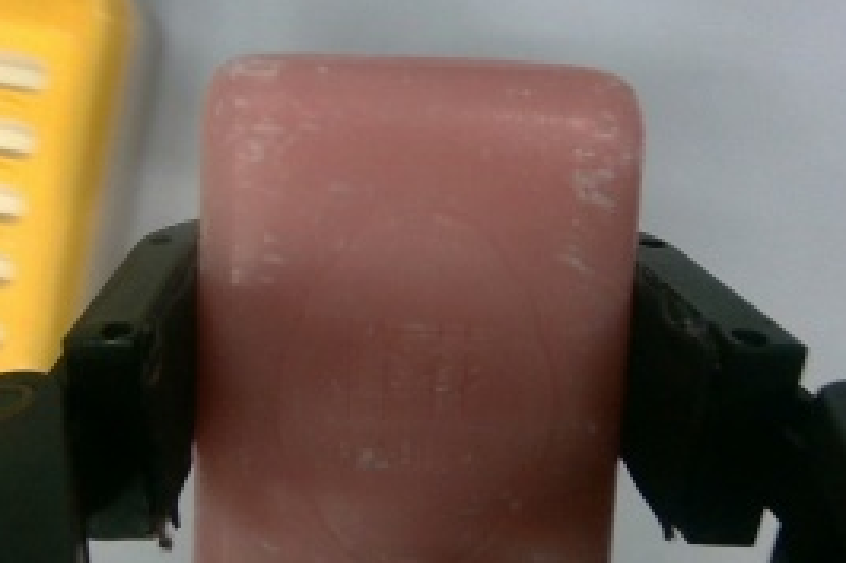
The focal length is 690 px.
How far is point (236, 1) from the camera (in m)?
0.19
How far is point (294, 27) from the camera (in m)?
0.19
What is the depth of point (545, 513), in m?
0.07
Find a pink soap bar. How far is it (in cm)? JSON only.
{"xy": [418, 186], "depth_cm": 6.9}
